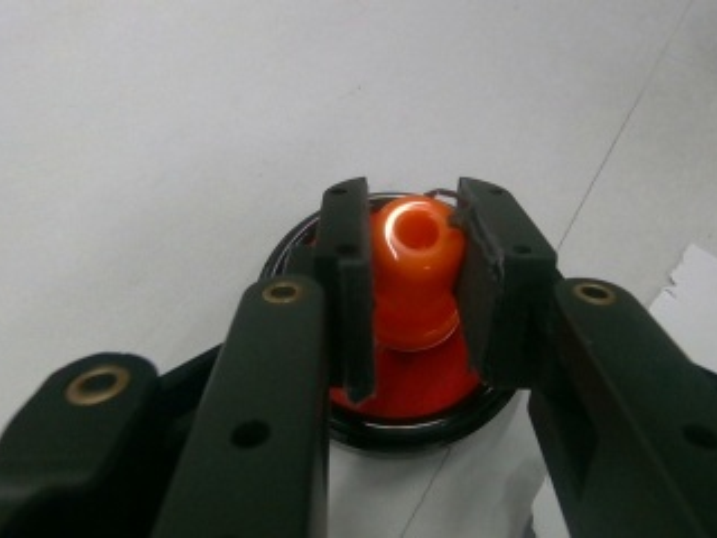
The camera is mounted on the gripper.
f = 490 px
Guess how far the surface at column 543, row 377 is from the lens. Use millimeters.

75 mm

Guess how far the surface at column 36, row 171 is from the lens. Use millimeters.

158 mm

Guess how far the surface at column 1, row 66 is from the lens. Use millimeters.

183 mm

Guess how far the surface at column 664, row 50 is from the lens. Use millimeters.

182 mm

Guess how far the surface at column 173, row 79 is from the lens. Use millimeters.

178 mm

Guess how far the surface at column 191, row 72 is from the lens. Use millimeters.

180 mm

